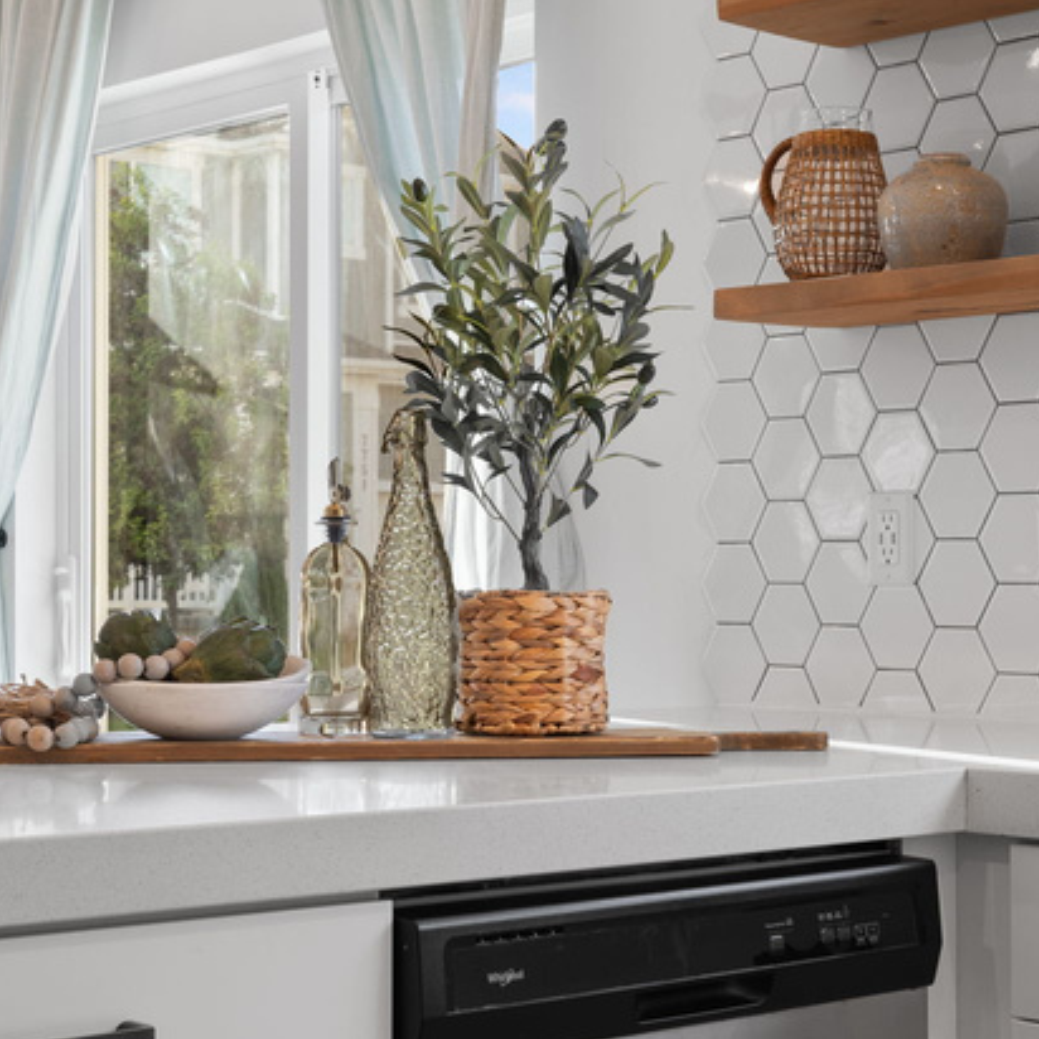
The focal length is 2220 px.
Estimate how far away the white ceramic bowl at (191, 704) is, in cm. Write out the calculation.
Opposite edges: (105, 701), (308, 676)
Actual span ~ 17.8 cm
Apparent span = sqrt((308 - 105)**2 + (701 - 676)**2) = 205 px
Distance from the camera = focal length * actual span / apparent span = 2220 * 17.8 / 205 = 192.8 cm
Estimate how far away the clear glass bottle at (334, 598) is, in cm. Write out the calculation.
Opposite edges: (334, 460), (334, 736)
Actual span ~ 25.4 cm
Apparent span = 736 - 460 = 276 px
Distance from the camera = focal length * actual span / apparent span = 2220 * 25.4 / 276 = 204.3 cm
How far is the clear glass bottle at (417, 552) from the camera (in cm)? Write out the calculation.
Opposite edges: (413, 410), (411, 737)
Actual span ~ 29.7 cm
Apparent span = sqrt((413 - 411)**2 + (737 - 410)**2) = 327 px
Distance from the camera = focal length * actual span / apparent span = 2220 * 29.7 / 327 = 201.6 cm
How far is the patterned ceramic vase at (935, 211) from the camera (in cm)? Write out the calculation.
Opposite edges: (878, 211), (1009, 211)
Actual span ~ 14.3 cm
Apparent span = 1009 - 878 = 131 px
Distance from the camera = focal length * actual span / apparent span = 2220 * 14.3 / 131 = 242.3 cm
